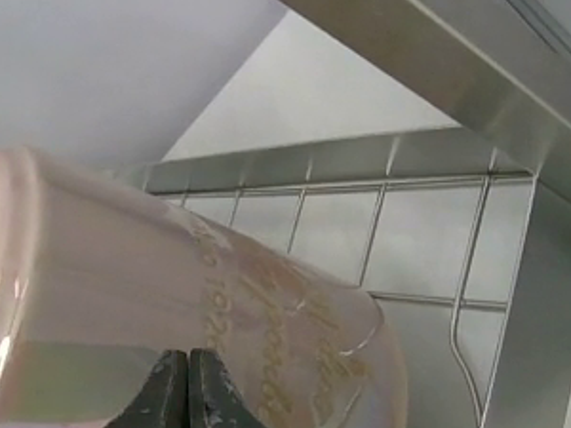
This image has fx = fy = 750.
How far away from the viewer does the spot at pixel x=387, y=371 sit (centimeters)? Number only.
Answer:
19.6
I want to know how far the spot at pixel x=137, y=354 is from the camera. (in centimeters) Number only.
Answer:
15.2
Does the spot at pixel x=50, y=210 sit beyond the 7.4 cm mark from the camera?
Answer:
yep
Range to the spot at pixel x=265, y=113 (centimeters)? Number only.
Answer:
39.6
